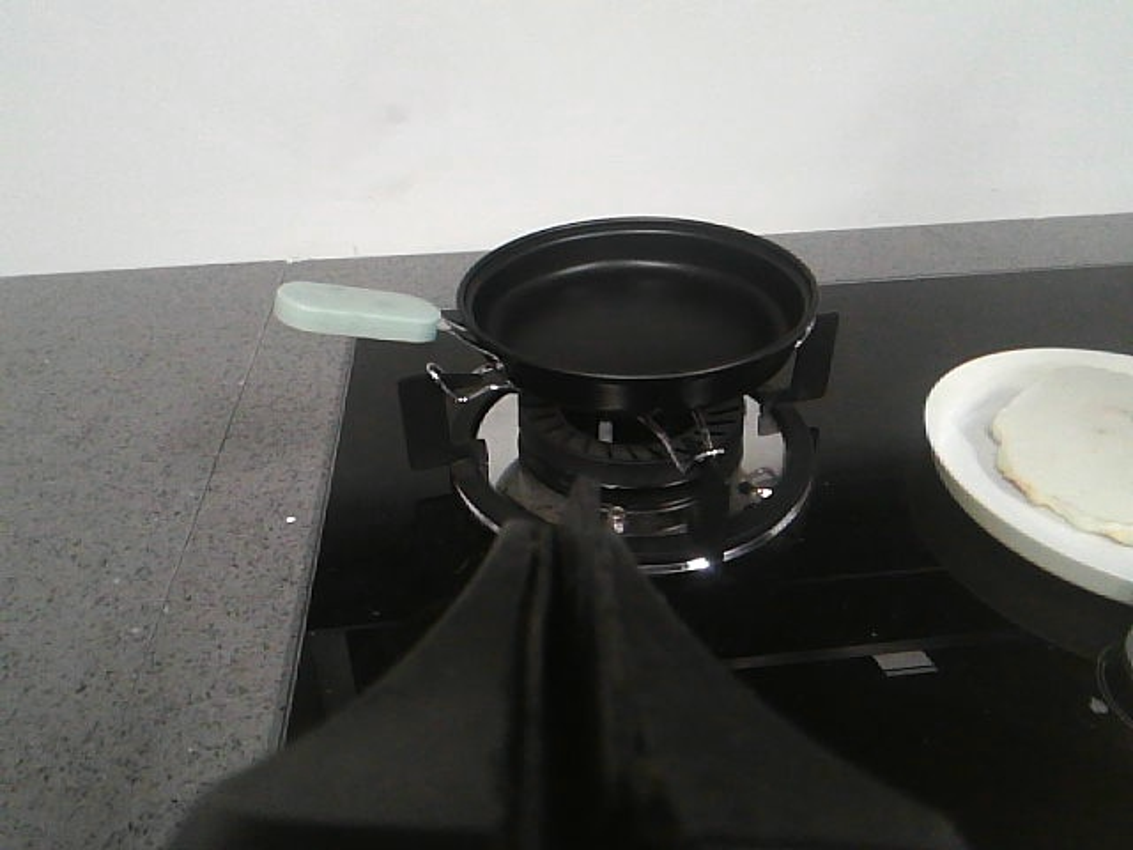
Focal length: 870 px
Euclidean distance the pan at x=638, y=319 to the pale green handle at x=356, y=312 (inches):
6.0
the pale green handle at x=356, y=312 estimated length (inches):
2.5
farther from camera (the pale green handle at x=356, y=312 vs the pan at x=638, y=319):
pan
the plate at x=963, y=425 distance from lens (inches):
17.2
